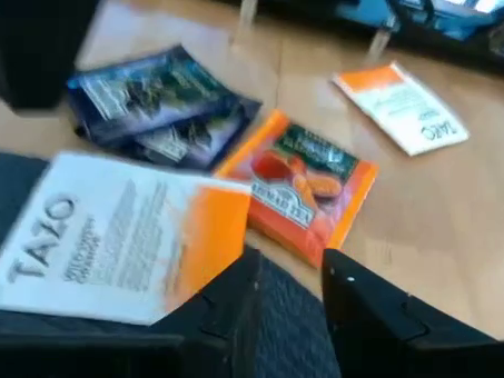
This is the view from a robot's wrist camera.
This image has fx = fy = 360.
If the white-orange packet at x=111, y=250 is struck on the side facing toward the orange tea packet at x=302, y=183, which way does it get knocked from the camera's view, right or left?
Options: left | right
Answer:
left
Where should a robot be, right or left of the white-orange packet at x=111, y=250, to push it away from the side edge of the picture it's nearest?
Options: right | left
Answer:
left
